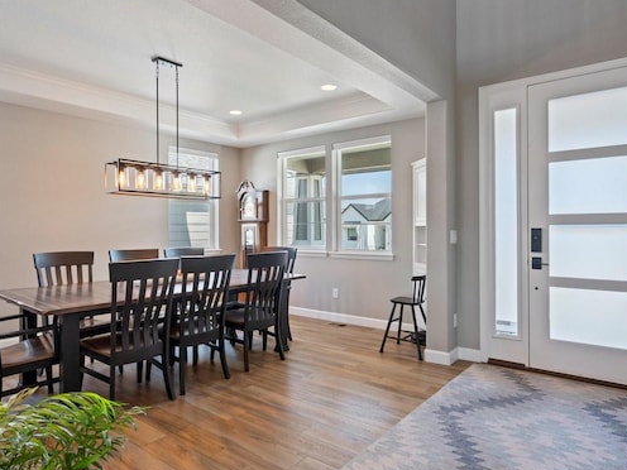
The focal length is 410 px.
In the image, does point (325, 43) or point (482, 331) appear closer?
point (325, 43)

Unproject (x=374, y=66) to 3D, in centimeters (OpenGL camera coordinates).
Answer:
(43, 120, -289)

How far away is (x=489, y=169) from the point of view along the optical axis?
3862mm

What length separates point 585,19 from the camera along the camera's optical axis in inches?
132

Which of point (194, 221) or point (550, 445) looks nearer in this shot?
point (550, 445)

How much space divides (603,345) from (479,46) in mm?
2799

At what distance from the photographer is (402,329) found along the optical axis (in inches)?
192

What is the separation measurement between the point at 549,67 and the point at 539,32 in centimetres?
33

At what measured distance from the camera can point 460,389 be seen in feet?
10.7

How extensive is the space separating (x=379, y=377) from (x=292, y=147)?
3627mm

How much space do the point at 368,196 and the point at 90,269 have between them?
3298 millimetres

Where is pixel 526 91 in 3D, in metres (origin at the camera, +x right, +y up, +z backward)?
(1.87, 1.27, -3.64)

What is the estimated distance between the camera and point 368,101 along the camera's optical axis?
15.7 feet

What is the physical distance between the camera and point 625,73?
3.21m

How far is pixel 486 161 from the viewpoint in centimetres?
386

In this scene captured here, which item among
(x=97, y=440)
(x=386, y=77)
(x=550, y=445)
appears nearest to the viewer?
(x=97, y=440)

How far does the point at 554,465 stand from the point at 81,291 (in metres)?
3.41

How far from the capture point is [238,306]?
14.2 feet

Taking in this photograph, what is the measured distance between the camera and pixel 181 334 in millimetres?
3165

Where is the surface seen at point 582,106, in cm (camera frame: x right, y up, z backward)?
(219, 105, -340)

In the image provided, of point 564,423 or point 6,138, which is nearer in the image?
point 564,423

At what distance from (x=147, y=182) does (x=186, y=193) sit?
47 centimetres

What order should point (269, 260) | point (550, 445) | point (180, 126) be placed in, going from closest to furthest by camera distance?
point (550, 445)
point (269, 260)
point (180, 126)
